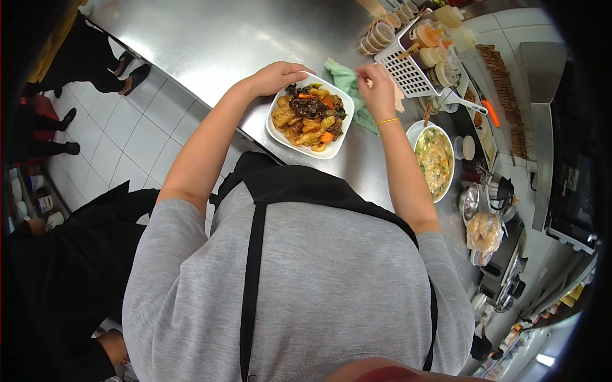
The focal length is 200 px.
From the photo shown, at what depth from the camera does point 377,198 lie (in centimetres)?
46.8

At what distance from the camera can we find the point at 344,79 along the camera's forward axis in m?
0.34

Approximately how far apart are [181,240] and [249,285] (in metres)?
0.10

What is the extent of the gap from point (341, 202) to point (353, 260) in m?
0.06

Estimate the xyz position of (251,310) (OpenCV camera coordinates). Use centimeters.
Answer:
(-3.6, 7.8, 11.0)

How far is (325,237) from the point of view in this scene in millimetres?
171

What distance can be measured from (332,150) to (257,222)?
0.843 ft

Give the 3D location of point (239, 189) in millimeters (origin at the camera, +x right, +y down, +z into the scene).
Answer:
(-108, -7, 308)

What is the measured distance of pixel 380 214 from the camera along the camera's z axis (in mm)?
212

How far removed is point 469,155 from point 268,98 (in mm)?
657

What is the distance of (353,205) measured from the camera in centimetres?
20.7

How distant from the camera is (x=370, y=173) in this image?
46.7cm

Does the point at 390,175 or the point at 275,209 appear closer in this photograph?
the point at 275,209

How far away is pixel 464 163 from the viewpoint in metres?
0.56

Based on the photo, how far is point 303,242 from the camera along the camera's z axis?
15.4 cm

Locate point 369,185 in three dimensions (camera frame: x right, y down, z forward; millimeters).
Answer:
(160, -21, 471)

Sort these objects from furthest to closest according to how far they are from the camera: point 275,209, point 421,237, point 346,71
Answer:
1. point 346,71
2. point 421,237
3. point 275,209

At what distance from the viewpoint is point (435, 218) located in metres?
0.28

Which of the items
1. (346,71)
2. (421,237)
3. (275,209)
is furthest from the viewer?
(346,71)

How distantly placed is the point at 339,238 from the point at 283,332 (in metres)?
0.10

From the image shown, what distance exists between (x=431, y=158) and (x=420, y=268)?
36.9 centimetres
